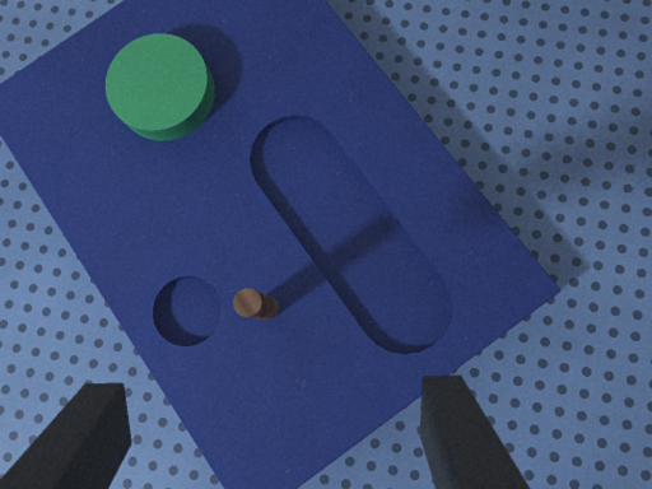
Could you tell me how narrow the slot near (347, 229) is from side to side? 3.6cm
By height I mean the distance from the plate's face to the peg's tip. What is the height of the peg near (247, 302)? 3.7cm
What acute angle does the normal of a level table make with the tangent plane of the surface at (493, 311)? 90°
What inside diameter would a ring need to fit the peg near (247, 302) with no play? 0.9cm
